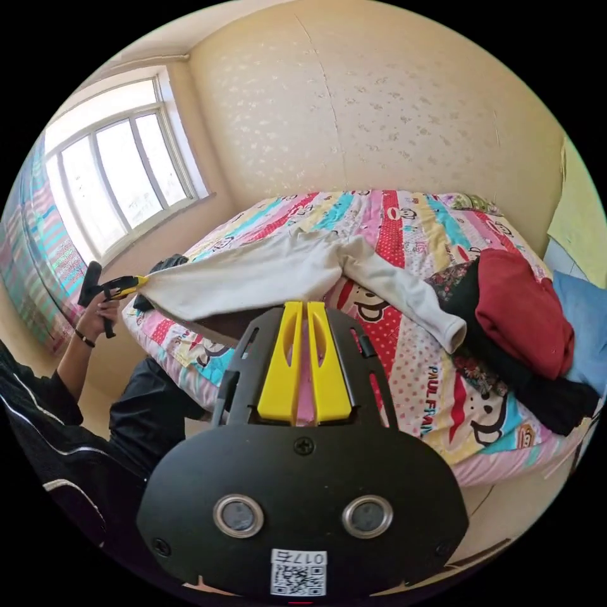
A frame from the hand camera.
Measured from the camera, the spot at (446, 241) is 572 mm away.
Measured point to point, the spot at (386, 164) and the spot at (352, 300) are 1310 mm apart.
Of the spot at (352, 300) and the spot at (277, 172), the more distant from the viewpoint is the spot at (277, 172).
The straight-line distance between the spot at (275, 172) and the spot at (156, 377) is 1810 mm.
The distance between the lens and the spot at (386, 164) is 993 mm.
The camera sees the spot at (272, 175) at a depth of 1410 mm.
The depth of the spot at (275, 172) is 1384 mm.
The spot at (272, 175) and the spot at (277, 172) are 57 mm apart.
